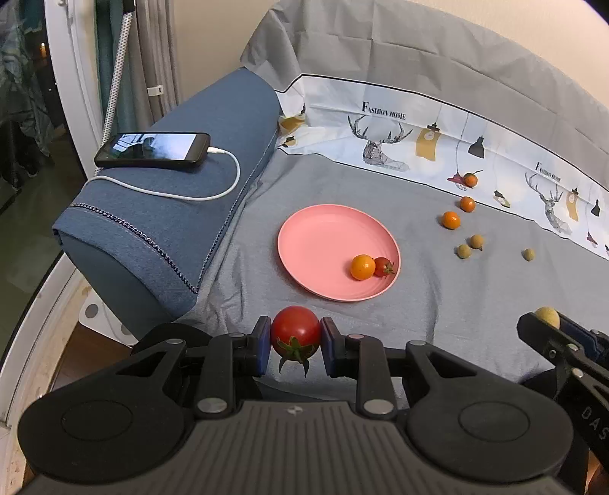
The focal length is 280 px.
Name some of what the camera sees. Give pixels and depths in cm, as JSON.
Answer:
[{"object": "small red tomato", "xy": [383, 267], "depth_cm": 42.0}, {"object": "orange tomato", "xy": [362, 267], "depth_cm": 41.0}, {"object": "pink plate", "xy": [324, 236], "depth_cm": 47.5}]

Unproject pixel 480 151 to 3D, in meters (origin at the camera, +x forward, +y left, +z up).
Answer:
(0.677, -0.547, 0.308)

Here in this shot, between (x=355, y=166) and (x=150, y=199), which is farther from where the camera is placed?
(x=355, y=166)

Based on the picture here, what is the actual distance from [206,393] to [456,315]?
43.5cm

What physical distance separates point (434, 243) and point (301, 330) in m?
0.458

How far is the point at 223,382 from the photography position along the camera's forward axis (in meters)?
0.070

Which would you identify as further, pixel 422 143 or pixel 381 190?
pixel 422 143

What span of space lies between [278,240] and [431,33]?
2.204ft

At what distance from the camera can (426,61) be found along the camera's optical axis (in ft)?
1.806

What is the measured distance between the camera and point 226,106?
47.6 cm

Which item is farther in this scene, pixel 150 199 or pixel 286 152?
pixel 286 152

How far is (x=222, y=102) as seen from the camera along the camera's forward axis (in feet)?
1.589

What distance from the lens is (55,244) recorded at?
0.802m

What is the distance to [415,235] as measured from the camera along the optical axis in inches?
20.11

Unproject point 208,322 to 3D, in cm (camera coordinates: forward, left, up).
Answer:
(35.7, 11.8, -9.0)

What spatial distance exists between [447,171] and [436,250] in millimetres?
323

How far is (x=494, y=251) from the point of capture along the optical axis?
497mm

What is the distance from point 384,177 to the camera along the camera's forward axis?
62.8 centimetres
